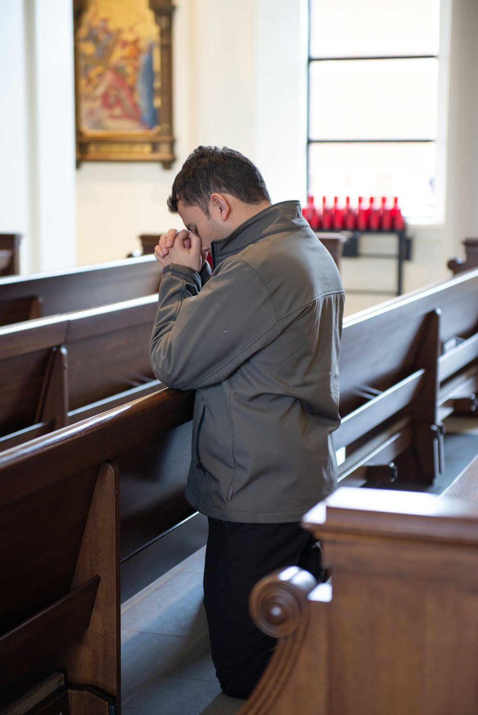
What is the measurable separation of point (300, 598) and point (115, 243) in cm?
832

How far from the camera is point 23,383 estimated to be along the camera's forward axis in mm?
2629

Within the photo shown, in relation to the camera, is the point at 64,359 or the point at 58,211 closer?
the point at 64,359

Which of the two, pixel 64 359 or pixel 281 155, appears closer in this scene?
pixel 64 359

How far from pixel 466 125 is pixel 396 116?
0.76 metres

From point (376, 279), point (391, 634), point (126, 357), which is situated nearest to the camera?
point (391, 634)

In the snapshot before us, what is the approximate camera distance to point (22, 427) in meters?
2.67

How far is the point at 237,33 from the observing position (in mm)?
8266

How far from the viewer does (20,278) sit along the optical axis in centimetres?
370

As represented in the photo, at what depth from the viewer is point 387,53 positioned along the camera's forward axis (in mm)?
8617

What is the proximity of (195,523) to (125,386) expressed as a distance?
105cm

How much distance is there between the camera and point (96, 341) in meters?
2.99

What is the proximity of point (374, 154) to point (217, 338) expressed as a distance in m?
7.59

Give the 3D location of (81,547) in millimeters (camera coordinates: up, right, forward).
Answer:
(-387, -319, 1726)

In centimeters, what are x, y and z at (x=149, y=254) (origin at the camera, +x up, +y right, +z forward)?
(64, -55, 525)

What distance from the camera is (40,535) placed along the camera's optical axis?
5.14ft

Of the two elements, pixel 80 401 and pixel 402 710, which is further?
pixel 80 401

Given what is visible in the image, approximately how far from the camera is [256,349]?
1.76 m

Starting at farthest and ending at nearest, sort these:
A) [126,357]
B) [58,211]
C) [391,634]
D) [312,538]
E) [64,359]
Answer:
[58,211], [126,357], [64,359], [312,538], [391,634]

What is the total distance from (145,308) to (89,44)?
6573mm

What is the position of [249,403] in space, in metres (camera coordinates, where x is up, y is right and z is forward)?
(-0.10, 0.02, 1.82)

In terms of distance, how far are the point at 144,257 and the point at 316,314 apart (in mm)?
3110

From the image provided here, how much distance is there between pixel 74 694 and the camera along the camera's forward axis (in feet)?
5.66
